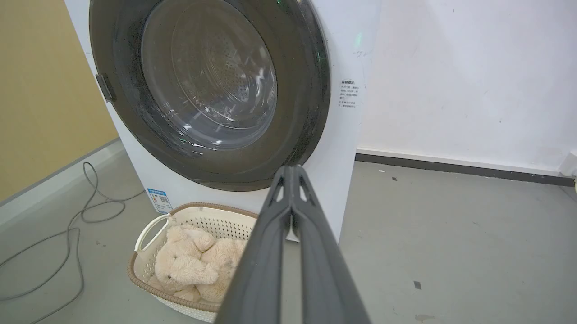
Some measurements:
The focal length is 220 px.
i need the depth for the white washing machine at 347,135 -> I'd estimate 0.430m.
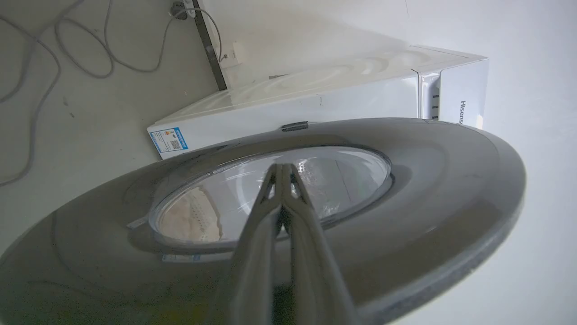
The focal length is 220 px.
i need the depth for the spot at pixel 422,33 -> I'd estimate 0.836m.
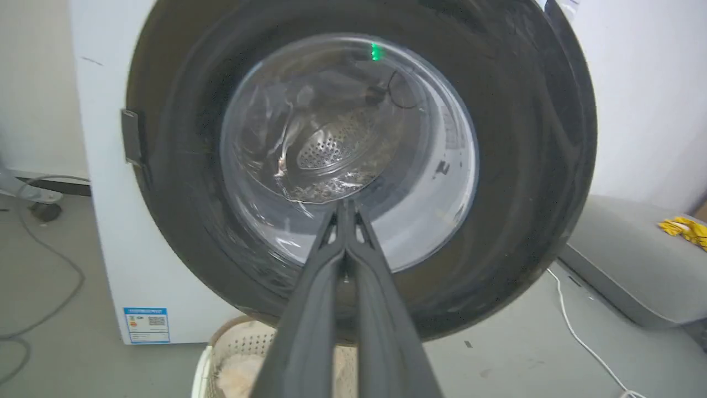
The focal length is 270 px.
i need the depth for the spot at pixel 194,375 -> I'd estimate 0.524m.
